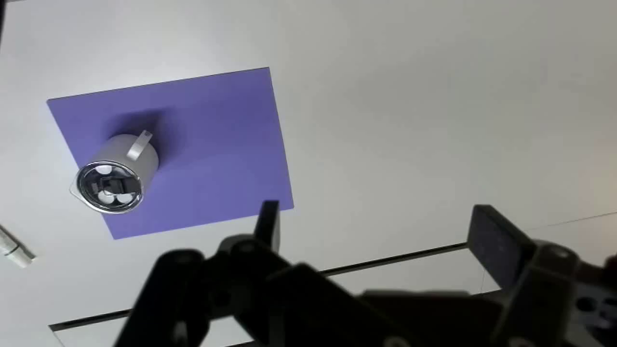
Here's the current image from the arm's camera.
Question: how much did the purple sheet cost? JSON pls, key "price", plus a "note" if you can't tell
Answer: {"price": null, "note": "can't tell the price from a photo"}

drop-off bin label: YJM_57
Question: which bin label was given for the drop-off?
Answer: The drop-off bin label is YJM_57.

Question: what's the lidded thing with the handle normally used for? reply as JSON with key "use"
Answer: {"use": "holding drinks"}

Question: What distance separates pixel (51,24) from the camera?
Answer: approximately 466 mm

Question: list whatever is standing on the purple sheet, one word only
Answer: Mug

